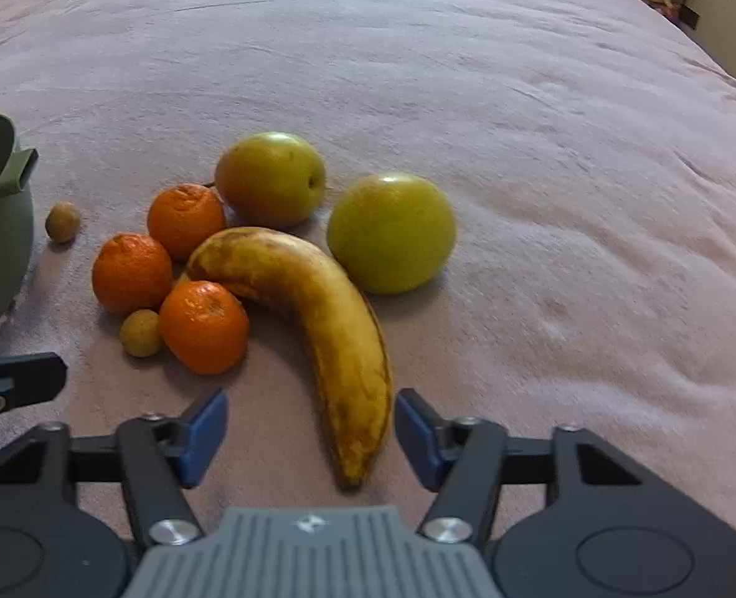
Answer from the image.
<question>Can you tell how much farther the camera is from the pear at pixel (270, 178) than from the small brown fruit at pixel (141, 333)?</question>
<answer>around 4.2 cm</answer>
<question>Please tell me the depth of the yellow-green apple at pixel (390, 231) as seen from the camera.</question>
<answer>around 22.9 cm</answer>
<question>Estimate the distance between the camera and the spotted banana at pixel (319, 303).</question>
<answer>around 20.9 cm</answer>
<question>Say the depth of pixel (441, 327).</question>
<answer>around 24.8 cm</answer>
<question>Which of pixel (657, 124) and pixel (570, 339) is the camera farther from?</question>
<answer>pixel (657, 124)</answer>
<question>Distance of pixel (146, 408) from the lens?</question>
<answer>around 20.7 cm</answer>
